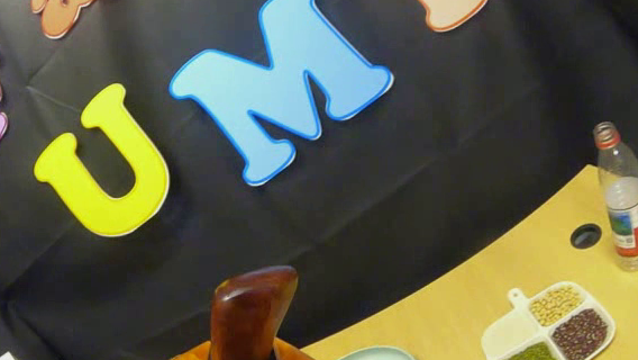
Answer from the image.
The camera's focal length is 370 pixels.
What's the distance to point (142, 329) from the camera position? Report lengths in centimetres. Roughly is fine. It's 77 centimetres away.
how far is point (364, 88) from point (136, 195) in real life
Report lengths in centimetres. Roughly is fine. Around 53 centimetres.
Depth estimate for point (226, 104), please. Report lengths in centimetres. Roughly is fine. I'd estimate 67 centimetres.
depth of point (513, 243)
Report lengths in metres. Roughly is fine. 0.58 metres, roughly.
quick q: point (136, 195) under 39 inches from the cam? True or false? true
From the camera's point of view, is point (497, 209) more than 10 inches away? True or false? true
